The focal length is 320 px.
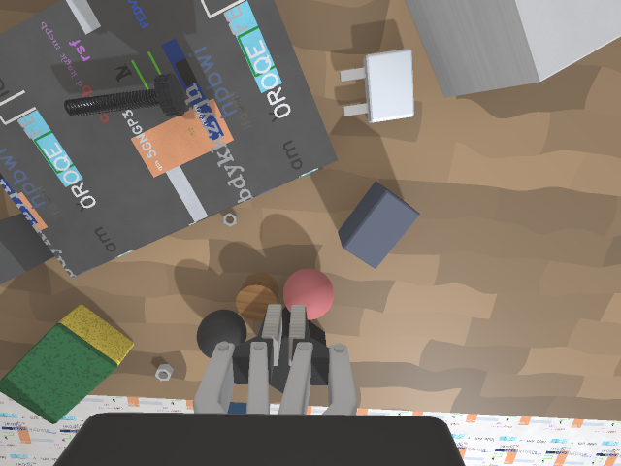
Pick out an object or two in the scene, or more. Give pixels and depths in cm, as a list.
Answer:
- block (376,225): 21.9 cm
- ball (309,292): 23.5 cm
- book (147,153): 21.9 cm
- nut (230,222): 25.2 cm
- bolt (162,95): 18.6 cm
- charger (384,85): 21.1 cm

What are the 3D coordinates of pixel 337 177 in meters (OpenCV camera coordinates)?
(0.020, -0.042, 0.245)

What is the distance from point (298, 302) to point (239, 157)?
11.1 centimetres

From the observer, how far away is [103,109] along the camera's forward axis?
7.68 inches

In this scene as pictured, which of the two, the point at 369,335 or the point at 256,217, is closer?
the point at 256,217

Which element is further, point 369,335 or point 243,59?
point 369,335

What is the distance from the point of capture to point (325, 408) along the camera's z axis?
1.267 metres

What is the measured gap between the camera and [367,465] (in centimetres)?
7.7

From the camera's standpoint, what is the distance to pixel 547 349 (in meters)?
0.301

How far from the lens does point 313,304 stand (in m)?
0.235

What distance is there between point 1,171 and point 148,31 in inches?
5.56

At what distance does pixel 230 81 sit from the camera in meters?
0.206

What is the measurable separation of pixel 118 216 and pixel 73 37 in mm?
113

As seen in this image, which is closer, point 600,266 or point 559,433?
point 600,266

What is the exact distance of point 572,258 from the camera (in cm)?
27.1

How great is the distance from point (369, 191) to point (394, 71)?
8.2cm

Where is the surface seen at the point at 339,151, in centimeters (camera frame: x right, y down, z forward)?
(2.1, -6.0, 23.9)

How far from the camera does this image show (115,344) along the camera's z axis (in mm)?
273
